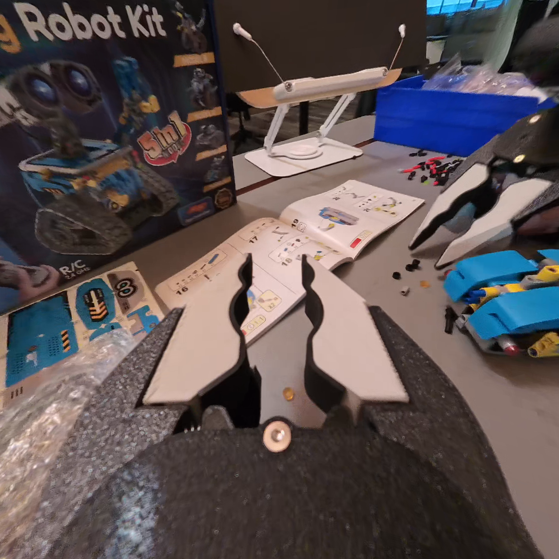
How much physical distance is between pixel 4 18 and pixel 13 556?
0.30 m

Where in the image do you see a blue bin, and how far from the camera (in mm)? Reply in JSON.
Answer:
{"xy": [454, 116], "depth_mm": 453}

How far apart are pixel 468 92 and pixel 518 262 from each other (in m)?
0.42

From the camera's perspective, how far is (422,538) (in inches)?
1.53

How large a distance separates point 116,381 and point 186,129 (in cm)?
29.6

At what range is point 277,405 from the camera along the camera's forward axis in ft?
0.56

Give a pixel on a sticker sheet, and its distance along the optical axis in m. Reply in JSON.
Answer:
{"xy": [70, 315], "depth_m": 0.240}

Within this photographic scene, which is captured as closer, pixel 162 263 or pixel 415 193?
pixel 162 263

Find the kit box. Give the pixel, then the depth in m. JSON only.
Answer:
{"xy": [101, 132], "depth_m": 0.226}

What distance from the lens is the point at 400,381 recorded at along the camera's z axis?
0.07 m

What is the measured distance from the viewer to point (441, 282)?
9.74 inches

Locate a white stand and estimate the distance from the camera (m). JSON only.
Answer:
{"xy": [303, 150], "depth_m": 0.525}

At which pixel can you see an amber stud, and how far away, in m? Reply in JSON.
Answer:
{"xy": [287, 393], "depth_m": 0.176}

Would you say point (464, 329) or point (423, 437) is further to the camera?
point (464, 329)

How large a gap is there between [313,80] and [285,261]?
0.29 metres

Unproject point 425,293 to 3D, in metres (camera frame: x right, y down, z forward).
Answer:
(0.143, 0.015, 0.238)

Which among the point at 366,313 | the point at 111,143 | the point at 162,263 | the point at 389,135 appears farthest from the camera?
the point at 389,135

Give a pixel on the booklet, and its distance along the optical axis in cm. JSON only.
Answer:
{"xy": [288, 238], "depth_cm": 28.5}

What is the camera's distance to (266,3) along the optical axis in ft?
1.05

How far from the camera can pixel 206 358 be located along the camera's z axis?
0.07 m

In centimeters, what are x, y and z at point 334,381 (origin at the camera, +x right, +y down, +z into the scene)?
(1.5, 2.8, 6.7)

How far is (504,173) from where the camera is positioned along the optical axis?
0.26 m

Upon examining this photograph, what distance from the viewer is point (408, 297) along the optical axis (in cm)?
23.5
